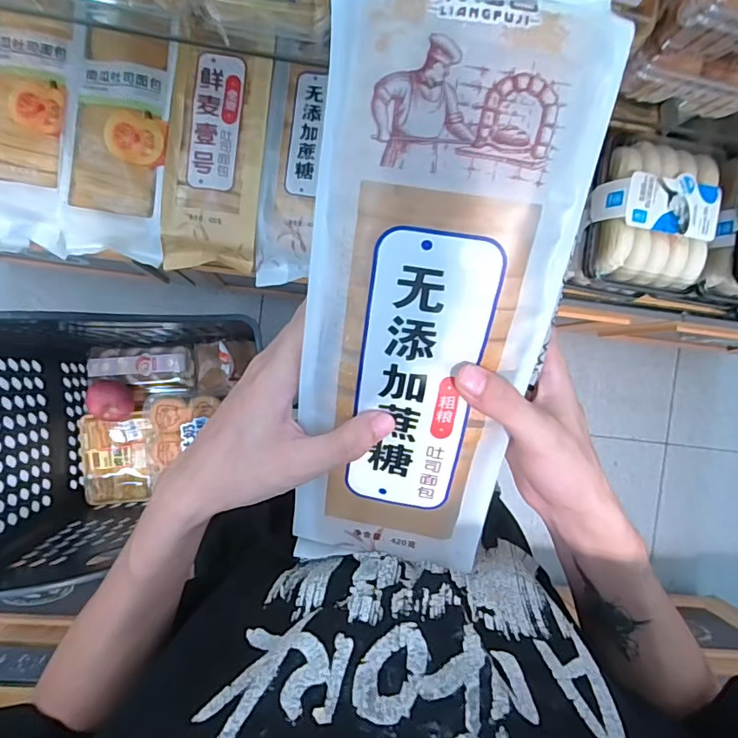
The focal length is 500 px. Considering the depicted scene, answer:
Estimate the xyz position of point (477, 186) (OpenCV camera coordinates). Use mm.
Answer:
(45, -75, 209)

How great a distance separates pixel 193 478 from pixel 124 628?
105 millimetres

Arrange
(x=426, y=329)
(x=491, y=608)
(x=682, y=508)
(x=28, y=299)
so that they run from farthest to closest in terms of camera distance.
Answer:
(x=682, y=508) → (x=28, y=299) → (x=491, y=608) → (x=426, y=329)

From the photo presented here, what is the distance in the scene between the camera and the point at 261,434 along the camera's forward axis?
0.251 metres

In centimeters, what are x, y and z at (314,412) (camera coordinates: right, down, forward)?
(-2.9, 2.3, 26.4)

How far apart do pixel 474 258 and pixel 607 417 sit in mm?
1347

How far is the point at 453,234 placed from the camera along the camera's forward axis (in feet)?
0.710

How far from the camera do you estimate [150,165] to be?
23.79 inches

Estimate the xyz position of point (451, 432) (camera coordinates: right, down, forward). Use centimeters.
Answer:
(4.2, 3.3, 25.6)

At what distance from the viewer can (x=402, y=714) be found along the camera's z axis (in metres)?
0.203

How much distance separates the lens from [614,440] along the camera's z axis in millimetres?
1424

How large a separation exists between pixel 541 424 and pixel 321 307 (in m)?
0.119

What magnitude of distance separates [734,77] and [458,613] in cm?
48.3

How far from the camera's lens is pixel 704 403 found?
1398 mm

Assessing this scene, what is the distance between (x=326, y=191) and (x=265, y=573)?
0.782ft

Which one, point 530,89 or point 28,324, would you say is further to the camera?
point 28,324

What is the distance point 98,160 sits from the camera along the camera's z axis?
0.605 m

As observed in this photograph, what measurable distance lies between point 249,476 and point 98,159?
54.0cm

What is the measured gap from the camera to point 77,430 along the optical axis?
100.7 centimetres

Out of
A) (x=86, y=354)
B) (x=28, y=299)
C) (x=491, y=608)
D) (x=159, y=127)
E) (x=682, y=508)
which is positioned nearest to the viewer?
(x=491, y=608)

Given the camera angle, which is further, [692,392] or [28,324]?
[692,392]

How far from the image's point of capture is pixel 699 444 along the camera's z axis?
1.400 m

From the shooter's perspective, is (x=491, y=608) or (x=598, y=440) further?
(x=598, y=440)
